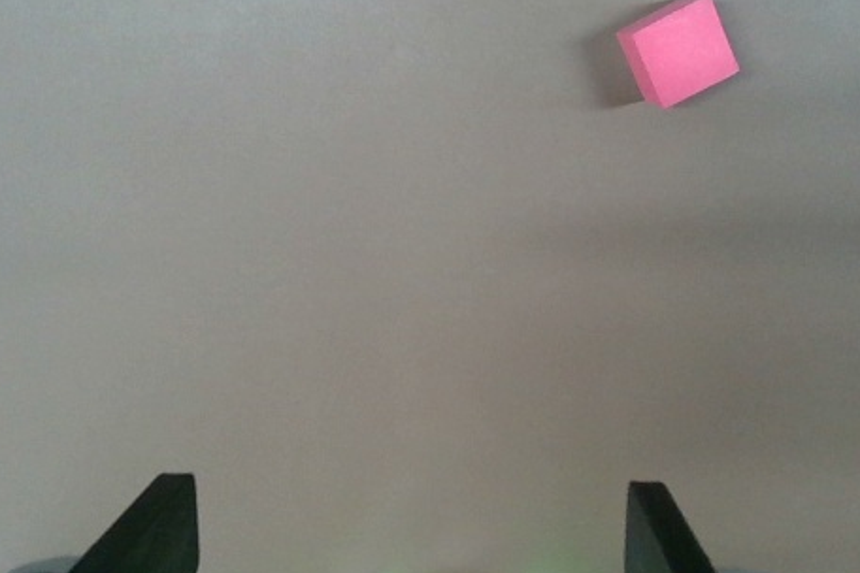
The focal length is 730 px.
Estimate the straight-line distance from the gripper tips to the pink cube.
A. 25 centimetres
B. 43 centimetres
Answer:
B
